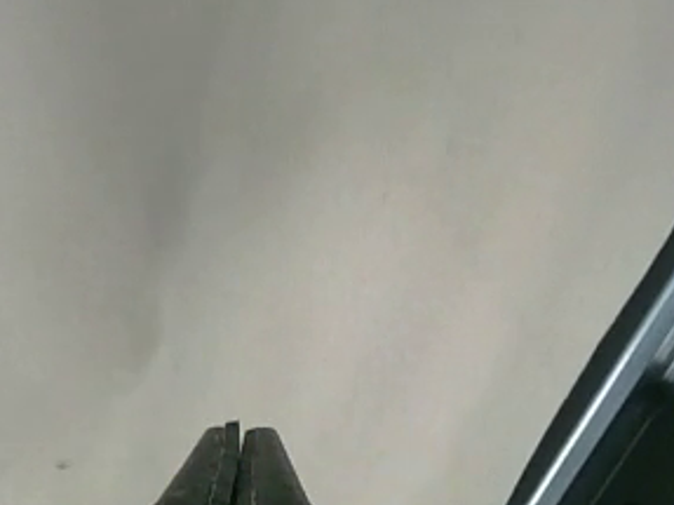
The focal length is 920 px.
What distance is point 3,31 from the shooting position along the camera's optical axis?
157 millimetres

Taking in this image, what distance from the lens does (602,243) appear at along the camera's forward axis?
0.747ft

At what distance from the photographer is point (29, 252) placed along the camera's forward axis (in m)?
0.175

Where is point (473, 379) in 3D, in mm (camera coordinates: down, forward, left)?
(32, 234, -34)

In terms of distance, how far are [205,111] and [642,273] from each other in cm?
12.3

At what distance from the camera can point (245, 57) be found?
0.174m

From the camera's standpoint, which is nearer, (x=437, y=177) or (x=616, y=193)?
(x=437, y=177)

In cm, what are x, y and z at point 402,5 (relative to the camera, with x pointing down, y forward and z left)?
(-4.7, 18.1, -1.2)

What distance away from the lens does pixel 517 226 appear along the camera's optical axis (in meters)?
0.216

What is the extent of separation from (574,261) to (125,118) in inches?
4.53

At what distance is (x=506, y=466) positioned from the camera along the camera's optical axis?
25.4 cm

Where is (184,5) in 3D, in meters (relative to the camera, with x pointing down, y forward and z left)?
(-0.044, 0.166, 0.027)

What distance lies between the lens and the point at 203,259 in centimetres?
19.0

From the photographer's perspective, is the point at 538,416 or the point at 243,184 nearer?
the point at 243,184

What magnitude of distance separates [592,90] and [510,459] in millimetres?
103

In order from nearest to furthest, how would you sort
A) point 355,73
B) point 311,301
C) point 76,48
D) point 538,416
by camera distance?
1. point 76,48
2. point 355,73
3. point 311,301
4. point 538,416

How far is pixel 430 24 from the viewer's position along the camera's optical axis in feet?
0.608

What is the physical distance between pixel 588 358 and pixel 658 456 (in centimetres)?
4.8

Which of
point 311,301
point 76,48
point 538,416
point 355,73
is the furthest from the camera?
point 538,416

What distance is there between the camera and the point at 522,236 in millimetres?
218

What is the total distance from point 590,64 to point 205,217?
0.290ft

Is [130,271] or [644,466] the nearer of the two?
[130,271]

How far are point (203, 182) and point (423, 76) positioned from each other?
4.9cm
